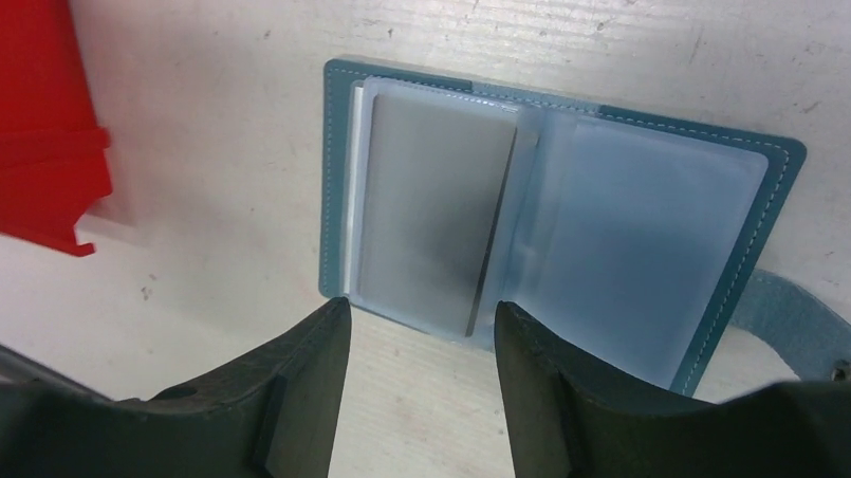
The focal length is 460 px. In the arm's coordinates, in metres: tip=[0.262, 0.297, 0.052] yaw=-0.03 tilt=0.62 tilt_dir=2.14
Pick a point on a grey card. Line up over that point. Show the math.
Grey card: pixel (435, 212)
Spot straight below the gripper: (453, 270)
Error right in the picture: about -0.008 m
Error up in the picture: about 0.023 m
Picture right, in the arm's axes = (cos(yaw), sin(yaw)) = (cos(-0.03), sin(-0.03)) = (1.000, -0.030)
Picture up, in the arm's axes = (-sin(yaw), cos(yaw)) = (0.030, 1.000)
Move = error right * picture right + error up * picture up = -0.008 * (1.000, -0.030) + 0.023 * (0.030, 1.000) = (-0.007, 0.023) m
Goal = tip + move = (0.262, 0.297) + (-0.007, 0.023) = (0.255, 0.320) m
Length of the move = sqrt((-0.007)^2 + 0.023^2) = 0.024 m
Already lined up (within 0.02 m)? 0.024 >= 0.02, so no
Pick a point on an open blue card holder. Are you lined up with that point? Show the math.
Open blue card holder: pixel (641, 222)
Spot straight below the gripper: (453, 270)
Error right in the picture: about 0.063 m
Error up in the picture: about 0.027 m
Picture right, in the arm's axes = (cos(yaw), sin(yaw)) = (cos(-0.03), sin(-0.03)) = (1.000, -0.030)
Picture up, in the arm's axes = (-sin(yaw), cos(yaw)) = (0.030, 1.000)
Move = error right * picture right + error up * picture up = 0.063 * (1.000, -0.030) + 0.027 * (0.030, 1.000) = (0.064, 0.025) m
Goal = tip + move = (0.262, 0.297) + (0.064, 0.025) = (0.326, 0.322) m
Length of the move = sqrt(0.064^2 + 0.025^2) = 0.069 m
Lined up (within 0.02 m)? 0.069 >= 0.02, so no
